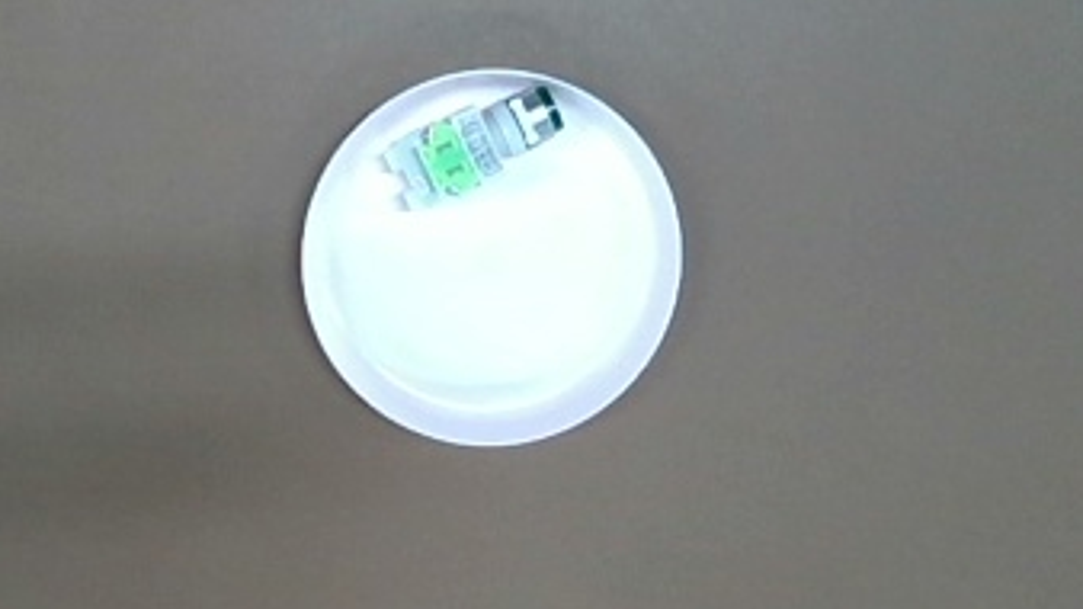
Does the thing at 501,331 measure wider than 8 cm across?
Answer: Yes.
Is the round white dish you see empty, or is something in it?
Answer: Not empty; one small item
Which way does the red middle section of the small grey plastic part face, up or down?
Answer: It's green, not red; facing up
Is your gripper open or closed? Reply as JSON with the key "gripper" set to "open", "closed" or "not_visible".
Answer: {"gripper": "not_visible"}
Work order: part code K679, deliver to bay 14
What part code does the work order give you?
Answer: K679
